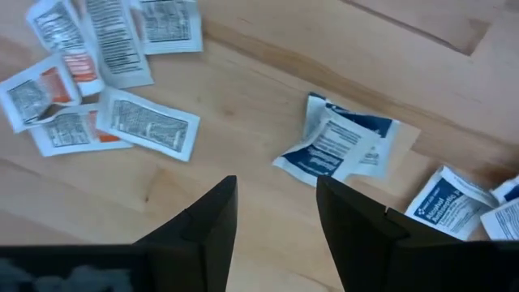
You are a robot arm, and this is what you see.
If each object's y is its pixel distance from the top edge of the image, which is nearer zero, the white packet near 154,126 or the blue-printed packet near 451,203?
(A) the white packet
(B) the blue-printed packet
Answer:
A
Should a hand pushing the blue-printed packet near 451,203 toward the gripper rest on its right side, camera's view?
(A) no
(B) yes
Answer:
B
Listing them right to left as the camera sees them, which should I name first, the blue-printed packet near 451,203 or the white packet near 154,126?
(A) the white packet
(B) the blue-printed packet
Answer:
B
